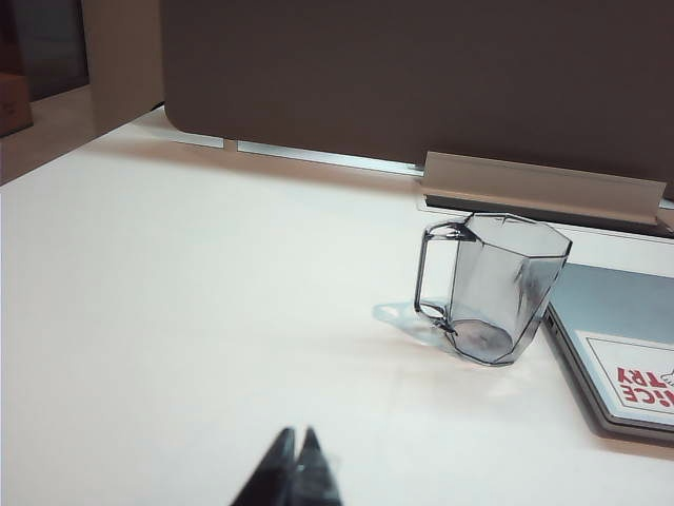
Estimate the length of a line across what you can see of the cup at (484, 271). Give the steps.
Physical size ≈ 11.6 cm
Opposite edges: (453, 345), (508, 214)
Size in the image = √((508 − 453)² + (345 − 214)²) = 142 px
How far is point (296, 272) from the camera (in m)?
0.471
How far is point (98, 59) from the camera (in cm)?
220.3
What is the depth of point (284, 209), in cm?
60.4
